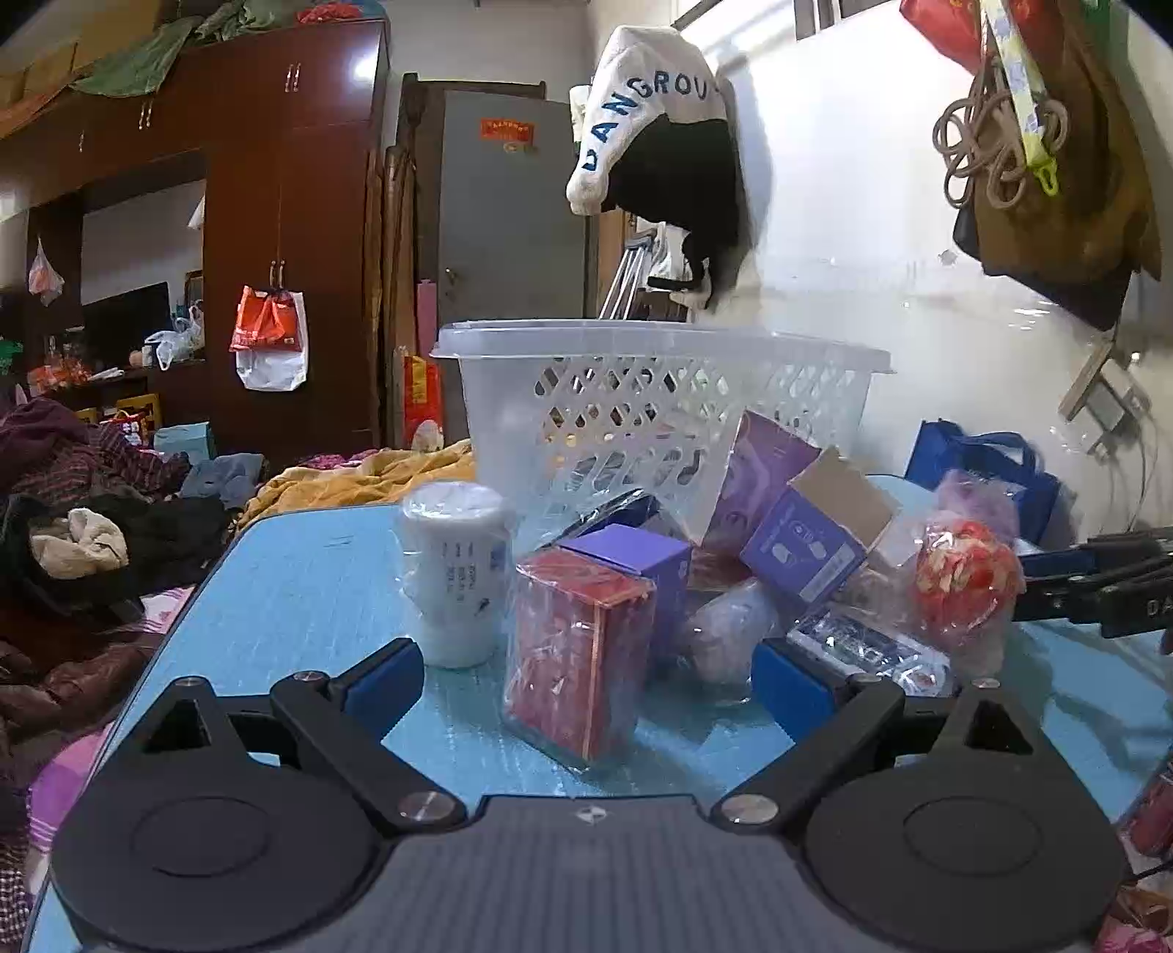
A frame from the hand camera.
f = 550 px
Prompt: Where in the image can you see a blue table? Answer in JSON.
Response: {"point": [308, 586]}

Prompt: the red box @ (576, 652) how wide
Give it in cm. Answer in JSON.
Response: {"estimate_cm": 4.4}

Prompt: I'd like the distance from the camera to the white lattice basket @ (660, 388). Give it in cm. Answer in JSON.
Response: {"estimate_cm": 27.3}

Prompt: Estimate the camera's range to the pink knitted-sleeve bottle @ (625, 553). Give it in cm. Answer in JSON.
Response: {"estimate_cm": null}

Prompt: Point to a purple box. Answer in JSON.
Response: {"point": [638, 564]}

